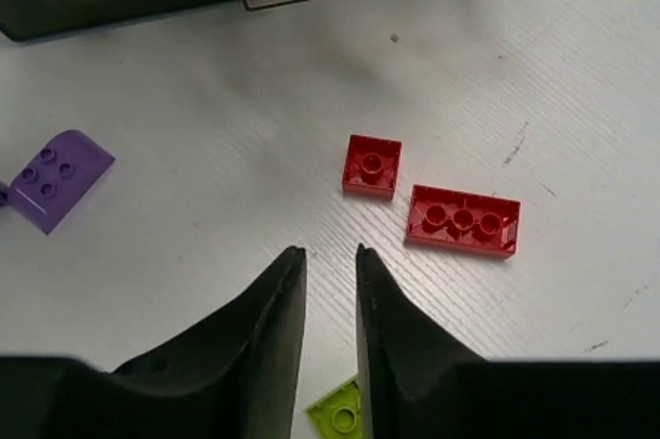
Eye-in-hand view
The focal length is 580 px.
In this photo, is the gripper on the right or the left side of the small red lego at x=448, y=218?
1: right
2: left
2

With respect to the yellow-green lego at x=335, y=414, is the small red lego at x=448, y=218 on the right or the left as seen in the photo?
1: left
2: right
2

In the image, going from the small red lego at x=448, y=218 to the yellow-green lego at x=335, y=414, is the direction up or down?
1: down
2: up
1

